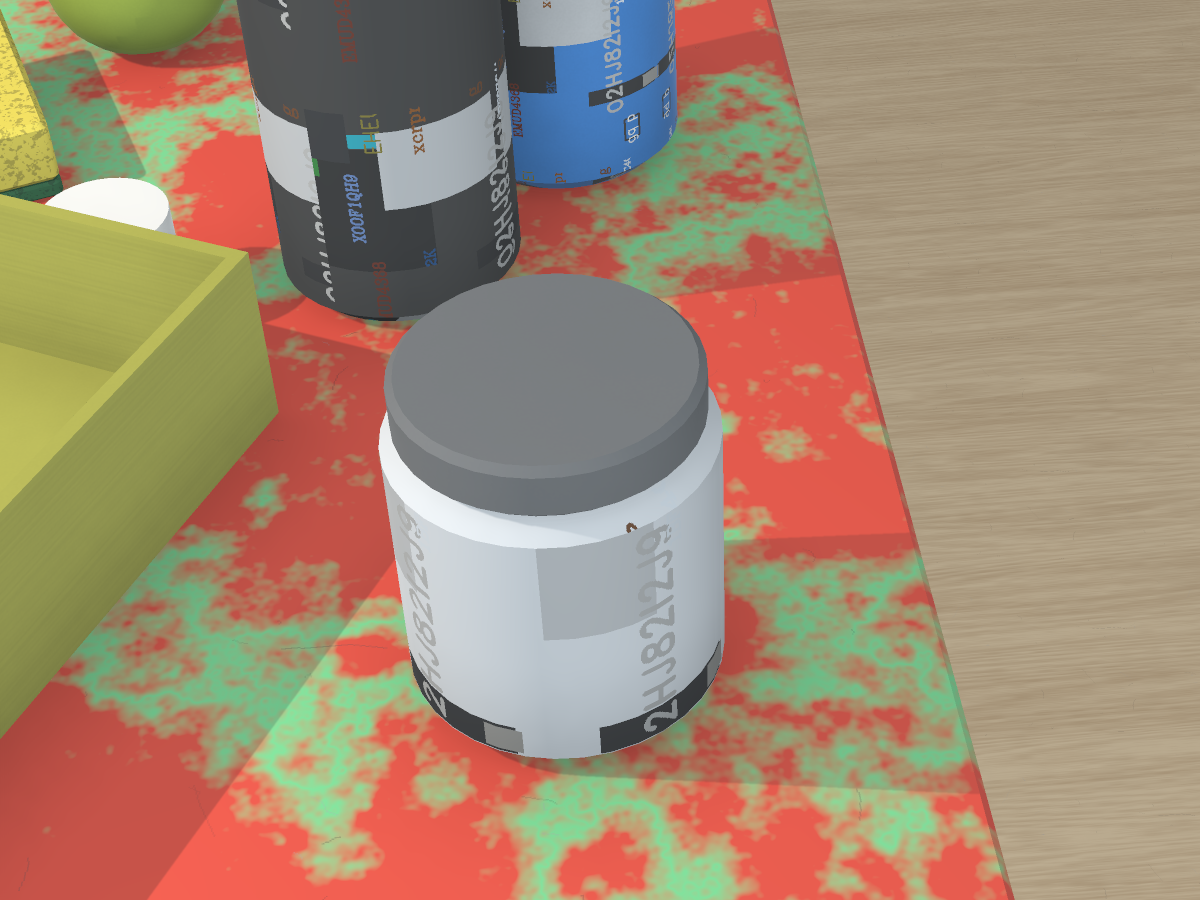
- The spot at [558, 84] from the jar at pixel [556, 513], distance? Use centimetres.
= 26
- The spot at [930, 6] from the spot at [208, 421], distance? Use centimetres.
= 174
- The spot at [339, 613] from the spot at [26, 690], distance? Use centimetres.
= 8
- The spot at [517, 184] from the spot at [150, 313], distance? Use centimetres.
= 15
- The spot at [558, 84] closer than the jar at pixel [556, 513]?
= nope
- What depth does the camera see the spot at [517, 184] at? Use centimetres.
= 71
